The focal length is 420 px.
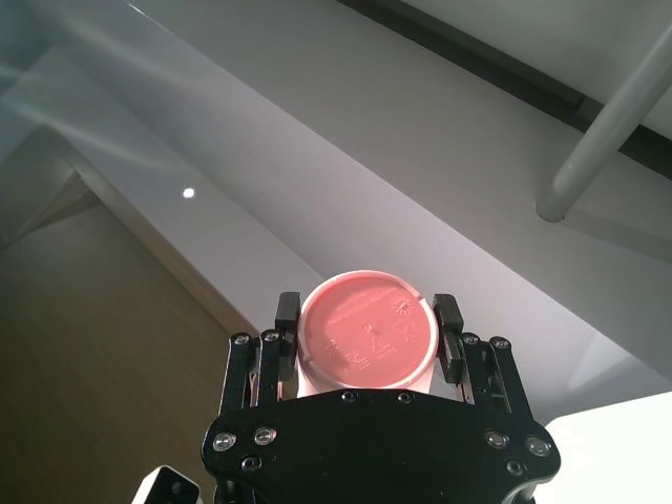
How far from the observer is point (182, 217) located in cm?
137.1

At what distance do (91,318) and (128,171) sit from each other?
0.533m

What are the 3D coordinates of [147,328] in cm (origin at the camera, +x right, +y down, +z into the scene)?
(-59.7, 22.4, 128.8)

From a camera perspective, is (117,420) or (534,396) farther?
(117,420)

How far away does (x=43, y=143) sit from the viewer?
1.650 m

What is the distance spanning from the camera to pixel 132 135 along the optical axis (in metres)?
1.532

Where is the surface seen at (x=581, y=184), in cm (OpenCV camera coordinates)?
(35.2, -10.5, 59.5)

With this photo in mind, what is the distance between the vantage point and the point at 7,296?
1377 millimetres

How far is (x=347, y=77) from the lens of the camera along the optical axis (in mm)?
856

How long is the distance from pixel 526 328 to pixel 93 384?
119.7 cm

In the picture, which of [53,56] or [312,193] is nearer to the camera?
[312,193]

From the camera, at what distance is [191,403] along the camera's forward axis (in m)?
1.175

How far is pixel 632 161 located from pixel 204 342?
1.162 metres

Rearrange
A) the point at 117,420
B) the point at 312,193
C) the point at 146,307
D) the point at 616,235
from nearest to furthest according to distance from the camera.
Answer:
1. the point at 616,235
2. the point at 312,193
3. the point at 117,420
4. the point at 146,307

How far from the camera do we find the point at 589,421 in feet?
1.912

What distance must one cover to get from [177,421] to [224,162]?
2.452 ft

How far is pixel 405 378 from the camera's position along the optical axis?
142mm

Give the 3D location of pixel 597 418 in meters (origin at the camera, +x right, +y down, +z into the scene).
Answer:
(0.358, 0.223, 0.564)

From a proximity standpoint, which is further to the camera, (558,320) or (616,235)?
(616,235)

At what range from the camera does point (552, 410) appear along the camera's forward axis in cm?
77.4

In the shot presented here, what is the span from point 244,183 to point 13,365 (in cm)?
91.6

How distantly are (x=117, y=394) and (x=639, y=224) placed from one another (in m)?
1.337

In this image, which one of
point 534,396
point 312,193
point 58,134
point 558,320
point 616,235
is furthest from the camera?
point 58,134
